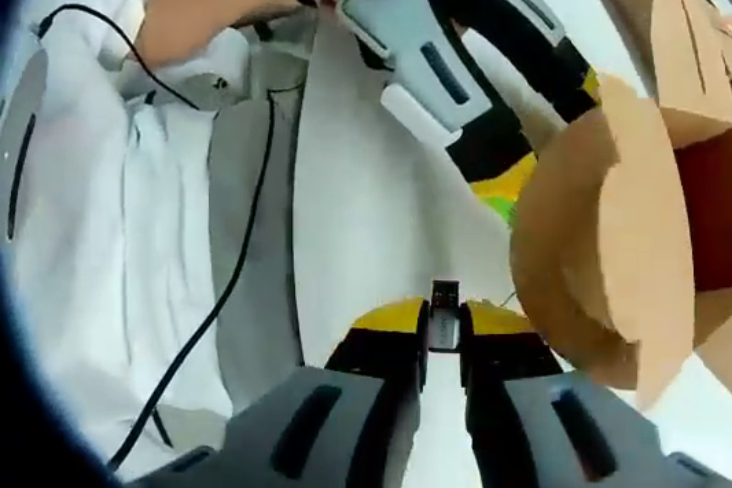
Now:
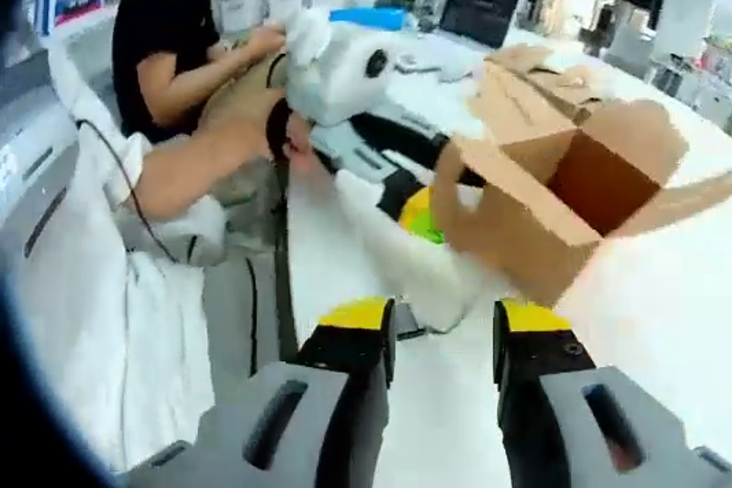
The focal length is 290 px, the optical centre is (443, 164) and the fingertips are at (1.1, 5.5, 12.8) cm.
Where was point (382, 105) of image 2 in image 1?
out of view
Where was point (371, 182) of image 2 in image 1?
[443, 125]
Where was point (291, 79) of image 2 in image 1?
out of view
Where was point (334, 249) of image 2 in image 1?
[367, 149]
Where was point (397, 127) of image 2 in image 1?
[504, 6]
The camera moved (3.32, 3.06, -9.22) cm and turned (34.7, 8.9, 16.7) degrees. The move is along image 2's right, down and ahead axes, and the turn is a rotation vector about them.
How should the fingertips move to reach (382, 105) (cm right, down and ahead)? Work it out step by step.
Match in image 1: out of view, so can't triangulate
Estimated depth: about 24.8 cm
Right of the camera: about -5.4 cm
Down from the camera: about -5.3 cm
From the fingertips = (right, down, depth) - fingertips = (-5.4, -5.3, 24.8) - (1.1, 5.5, 12.8) = (-6.5, -10.8, 12.0) cm
Between the fingers? no
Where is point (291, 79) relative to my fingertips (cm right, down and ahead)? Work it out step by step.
Match in image 1: out of view, so can't triangulate
Estimated depth: about 18.9 cm
Right of the camera: about -11.4 cm
Down from the camera: about -6.4 cm
From the fingertips = (right, down, depth) - fingertips = (-11.4, -6.4, 18.9) - (1.1, 5.5, 12.8) = (-12.5, -11.9, 6.1) cm
Between the fingers? no
